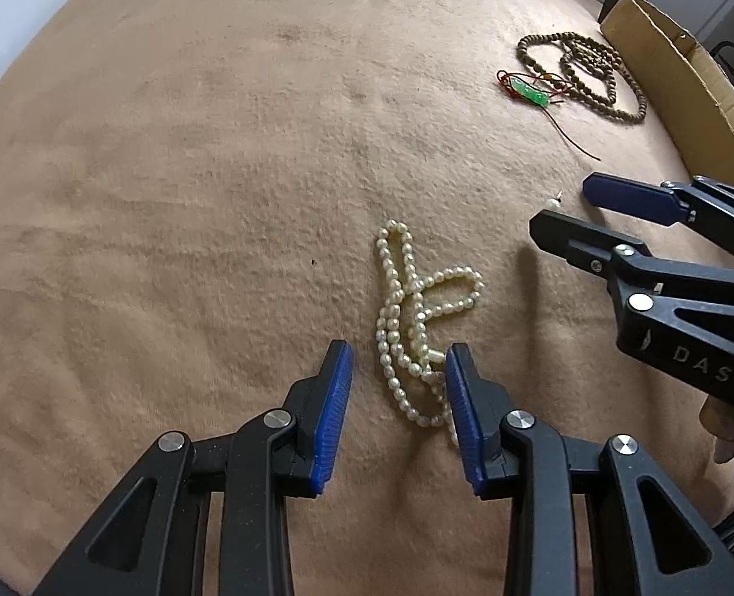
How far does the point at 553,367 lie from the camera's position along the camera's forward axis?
13.4 cm

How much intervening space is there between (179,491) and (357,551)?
76 millimetres

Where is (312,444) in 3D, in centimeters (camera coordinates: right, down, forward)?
(-1.3, 3.4, 7.7)

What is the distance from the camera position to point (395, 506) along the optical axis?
0.369 feet

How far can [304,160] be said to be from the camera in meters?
0.141

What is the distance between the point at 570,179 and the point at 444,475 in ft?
0.517

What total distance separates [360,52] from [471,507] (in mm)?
227

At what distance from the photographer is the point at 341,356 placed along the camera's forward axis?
0.363 ft

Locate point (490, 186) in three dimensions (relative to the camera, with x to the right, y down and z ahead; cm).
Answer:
(5.7, -5.1, 15.2)

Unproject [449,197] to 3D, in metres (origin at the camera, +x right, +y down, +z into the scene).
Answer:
(0.035, -0.043, 0.147)

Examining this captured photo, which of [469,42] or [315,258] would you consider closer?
[315,258]

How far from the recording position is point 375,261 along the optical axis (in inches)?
5.31

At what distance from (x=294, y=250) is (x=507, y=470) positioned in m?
0.103

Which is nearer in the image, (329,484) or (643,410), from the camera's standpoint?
(329,484)

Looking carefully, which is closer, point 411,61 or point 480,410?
point 480,410

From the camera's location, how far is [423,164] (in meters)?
0.149

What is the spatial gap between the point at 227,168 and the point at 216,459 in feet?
0.371

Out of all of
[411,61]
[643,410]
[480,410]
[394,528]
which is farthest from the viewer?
[411,61]

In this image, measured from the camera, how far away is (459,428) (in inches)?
3.50

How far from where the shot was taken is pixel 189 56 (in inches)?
5.84

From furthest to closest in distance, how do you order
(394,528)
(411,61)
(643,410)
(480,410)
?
(411,61)
(643,410)
(394,528)
(480,410)

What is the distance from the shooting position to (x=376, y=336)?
0.128 meters

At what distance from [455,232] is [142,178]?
0.140m
